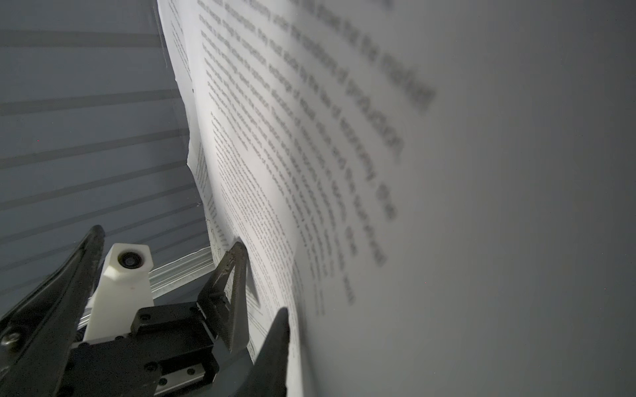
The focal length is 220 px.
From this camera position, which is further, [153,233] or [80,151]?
[153,233]

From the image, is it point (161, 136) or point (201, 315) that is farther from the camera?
point (161, 136)

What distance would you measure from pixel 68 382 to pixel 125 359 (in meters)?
0.029

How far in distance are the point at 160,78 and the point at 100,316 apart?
0.739ft

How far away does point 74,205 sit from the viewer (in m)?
0.302

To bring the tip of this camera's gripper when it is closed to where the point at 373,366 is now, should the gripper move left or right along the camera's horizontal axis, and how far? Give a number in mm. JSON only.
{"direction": "right", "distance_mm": 22}

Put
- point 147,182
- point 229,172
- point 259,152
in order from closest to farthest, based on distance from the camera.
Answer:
point 259,152 → point 229,172 → point 147,182

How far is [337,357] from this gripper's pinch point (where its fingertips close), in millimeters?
26

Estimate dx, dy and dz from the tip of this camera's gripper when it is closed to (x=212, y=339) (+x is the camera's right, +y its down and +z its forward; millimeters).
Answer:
(-80, 65, 95)

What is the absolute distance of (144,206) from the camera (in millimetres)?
373

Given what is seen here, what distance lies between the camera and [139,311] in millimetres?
177

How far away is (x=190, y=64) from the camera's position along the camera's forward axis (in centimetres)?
16.2

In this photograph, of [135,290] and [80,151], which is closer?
[135,290]

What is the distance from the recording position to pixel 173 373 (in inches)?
6.14

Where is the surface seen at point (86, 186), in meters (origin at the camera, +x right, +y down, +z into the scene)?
(-0.291, -0.009, 0.293)

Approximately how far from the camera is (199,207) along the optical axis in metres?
0.453

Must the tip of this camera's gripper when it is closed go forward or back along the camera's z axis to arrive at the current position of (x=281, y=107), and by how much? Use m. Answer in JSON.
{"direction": "back", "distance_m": 0.018}

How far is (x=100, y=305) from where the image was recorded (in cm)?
17.5

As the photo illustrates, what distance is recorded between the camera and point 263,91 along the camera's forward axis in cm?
8.2

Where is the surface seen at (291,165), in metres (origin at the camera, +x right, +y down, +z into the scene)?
(-0.006, -0.010, 0.084)

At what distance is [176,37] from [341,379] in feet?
0.736

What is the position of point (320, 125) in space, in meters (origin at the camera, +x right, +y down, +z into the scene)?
(0.004, -0.018, 0.062)

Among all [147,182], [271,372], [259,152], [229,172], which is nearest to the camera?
[271,372]

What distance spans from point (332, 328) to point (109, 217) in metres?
0.413

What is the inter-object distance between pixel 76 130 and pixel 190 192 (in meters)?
0.181

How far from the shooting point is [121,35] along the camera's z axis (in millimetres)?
208

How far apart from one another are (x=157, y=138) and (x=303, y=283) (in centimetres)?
30.1
